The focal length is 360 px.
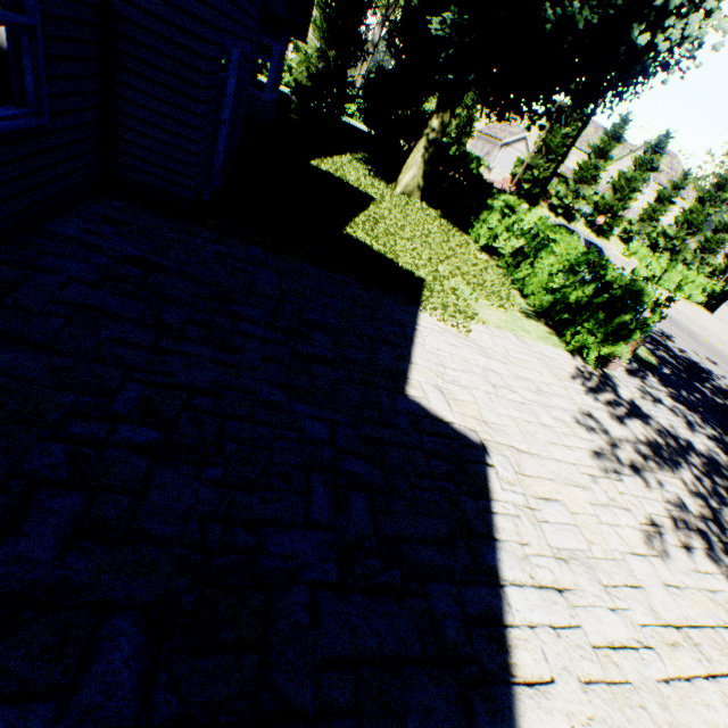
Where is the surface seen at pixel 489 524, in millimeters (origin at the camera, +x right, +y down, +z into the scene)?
(1140, 1460, 3301)

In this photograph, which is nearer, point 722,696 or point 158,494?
point 158,494

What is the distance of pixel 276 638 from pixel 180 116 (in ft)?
20.0

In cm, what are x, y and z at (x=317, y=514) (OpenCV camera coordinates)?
(-34, 113, 272)

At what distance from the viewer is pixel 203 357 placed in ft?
11.4

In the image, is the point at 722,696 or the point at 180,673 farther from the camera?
the point at 722,696

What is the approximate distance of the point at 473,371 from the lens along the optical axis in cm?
546

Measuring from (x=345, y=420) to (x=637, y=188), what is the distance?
2056 inches

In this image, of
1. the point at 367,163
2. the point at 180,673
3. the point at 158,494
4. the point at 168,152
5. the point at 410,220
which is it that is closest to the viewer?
the point at 180,673

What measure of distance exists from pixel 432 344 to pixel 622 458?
3.15 meters

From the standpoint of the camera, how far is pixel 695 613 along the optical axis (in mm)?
3467

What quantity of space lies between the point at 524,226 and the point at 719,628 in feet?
30.0

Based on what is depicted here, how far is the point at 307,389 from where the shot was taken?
3.72 m

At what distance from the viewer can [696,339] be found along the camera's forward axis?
16047 millimetres

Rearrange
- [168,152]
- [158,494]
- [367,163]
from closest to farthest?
1. [158,494]
2. [168,152]
3. [367,163]

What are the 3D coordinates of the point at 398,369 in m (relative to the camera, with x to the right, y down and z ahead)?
(0.45, 0.07, 4.69)

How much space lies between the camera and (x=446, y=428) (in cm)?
414

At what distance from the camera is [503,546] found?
3174mm

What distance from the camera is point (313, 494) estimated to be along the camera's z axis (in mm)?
2834

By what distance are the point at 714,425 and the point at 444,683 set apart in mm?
9027

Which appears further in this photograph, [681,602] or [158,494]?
[681,602]

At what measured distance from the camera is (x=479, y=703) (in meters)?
2.20

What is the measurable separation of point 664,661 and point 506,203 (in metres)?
11.5
